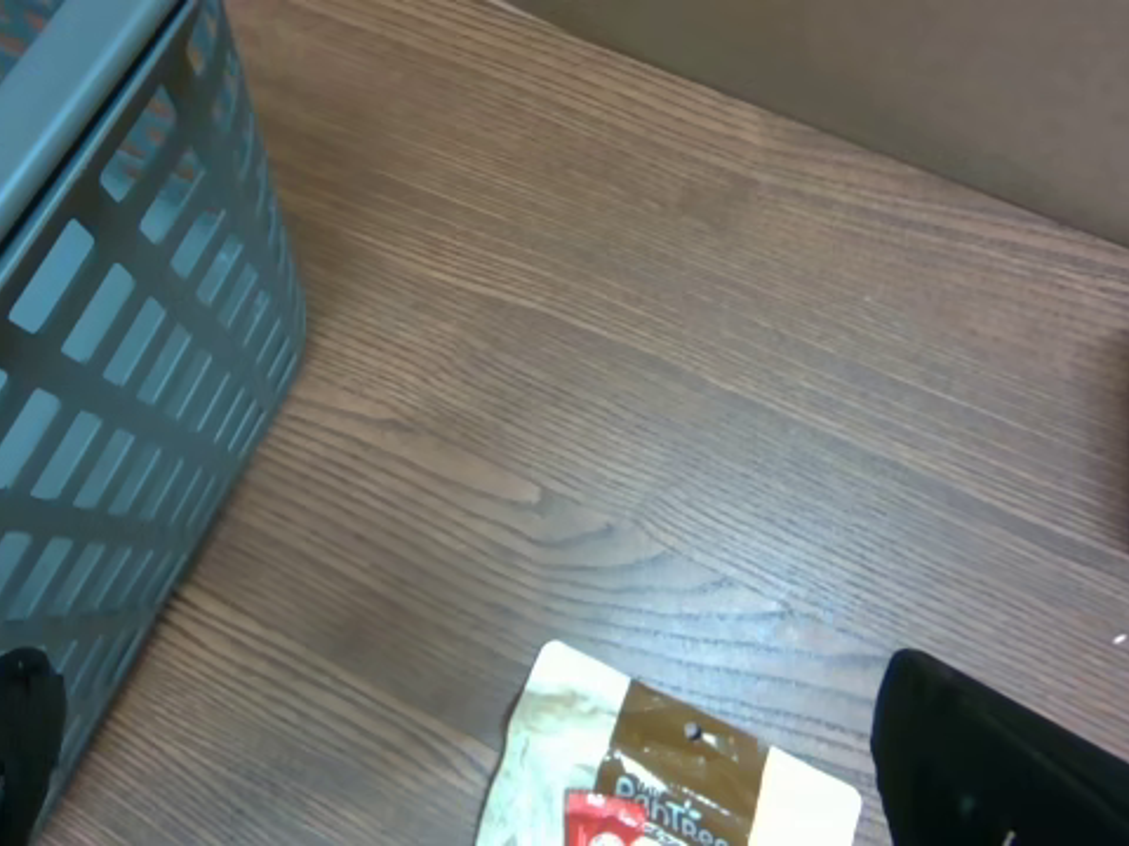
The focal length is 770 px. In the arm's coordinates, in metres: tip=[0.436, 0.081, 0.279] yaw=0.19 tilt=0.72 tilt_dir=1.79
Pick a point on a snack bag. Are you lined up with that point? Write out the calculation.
Snack bag: pixel (610, 741)
Spot straight below the gripper: (469, 650)
Error right in the image ≈ 0.065 m
Error up in the image ≈ -0.039 m
Image right, in the arm's axes = (cos(yaw), sin(yaw)) = (cos(0.19), sin(0.19)) = (0.982, 0.189)
Image up, in the arm's axes = (-sin(yaw), cos(yaw)) = (-0.189, 0.982)
Move = error right × image right + error up × image up = 0.065 × (0.982, 0.189) + (-0.039) × (-0.189, 0.982) = (0.071, -0.026) m
New position = tip + move = (0.436, 0.081) + (0.071, -0.026) = (0.507, 0.055) m
Length of the move = √(0.071² + (-0.026)²) = 0.076 m
Lined up (within 0.02 m)? 0.076 ≥ 0.02, so no
